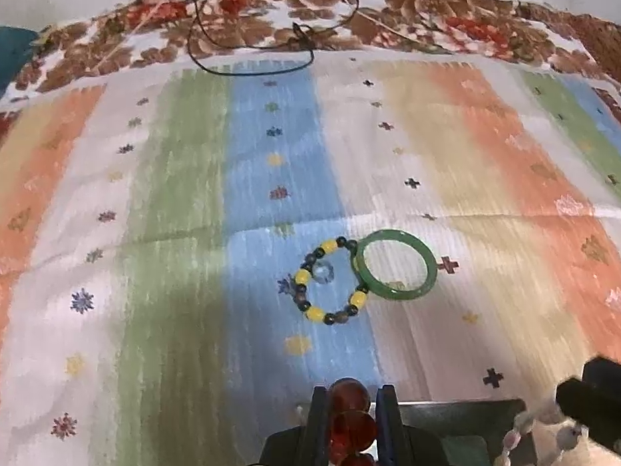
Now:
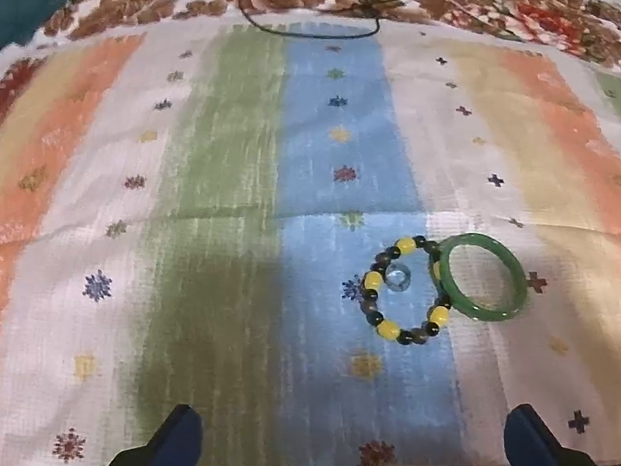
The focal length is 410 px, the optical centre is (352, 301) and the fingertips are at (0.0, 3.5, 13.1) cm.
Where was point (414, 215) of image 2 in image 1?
[337, 220]
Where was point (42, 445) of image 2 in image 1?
[42, 430]
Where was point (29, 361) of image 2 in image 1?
[28, 366]
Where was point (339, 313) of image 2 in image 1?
[276, 305]
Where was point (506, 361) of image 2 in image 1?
[420, 332]
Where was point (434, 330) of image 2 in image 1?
[354, 311]
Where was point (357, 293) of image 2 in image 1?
[289, 288]
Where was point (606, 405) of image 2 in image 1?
[519, 363]
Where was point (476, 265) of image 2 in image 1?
[392, 256]
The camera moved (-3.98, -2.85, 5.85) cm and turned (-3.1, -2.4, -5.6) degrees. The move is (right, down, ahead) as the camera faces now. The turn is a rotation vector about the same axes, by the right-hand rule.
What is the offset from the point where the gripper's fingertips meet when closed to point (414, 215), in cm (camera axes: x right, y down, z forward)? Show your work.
In image 1: (337, 220)
Lens distortion: small
With the camera's turn undone = (337, 220) rotated by (3.1, 2.4, 5.6) degrees = (363, 196)
Disparity in x = 363 - 414 = -51 px
Pixels from centre = 363 - 352 = 11 px
Depth = (focal length * move right - pixels from centre * move ahead) / disparity = (410 * (-3.98) - 11 * 5.85) / (-51) = (-1631.8 - 64.35) / (-51) = -1696.15 / (-51) = 33.3 cm
Right of the camera: about 5.2 cm
Down from the camera: about -7.1 cm
Offset = (right, down, depth) - fingertips = (5.2, -7.1, 33.3) - (0.0, 3.5, 13.1) = (5.2, -10.6, 20.2) cm
Is that point where the fingertips would close? no
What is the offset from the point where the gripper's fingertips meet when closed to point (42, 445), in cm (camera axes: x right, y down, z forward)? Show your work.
In image 1: (42, 430)
Lens distortion: too large to triangulate
Depth by eye: about 19.3 cm
Right of the camera: about -19.8 cm
Down from the camera: about 9.2 cm
Offset = (right, down, depth) - fingertips = (-19.8, 9.2, 19.3) - (0.0, 3.5, 13.1) = (-19.8, 5.7, 6.2) cm
Is that point where the fingertips would close? no
